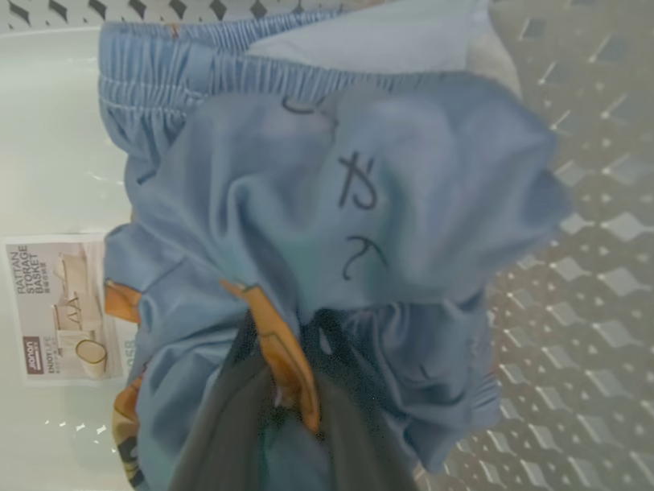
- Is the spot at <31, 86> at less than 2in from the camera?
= no
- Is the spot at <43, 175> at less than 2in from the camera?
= no
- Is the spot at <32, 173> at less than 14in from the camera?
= yes
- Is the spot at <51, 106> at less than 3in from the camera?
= no
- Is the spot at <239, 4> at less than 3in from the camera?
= no
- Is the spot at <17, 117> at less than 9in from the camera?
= yes
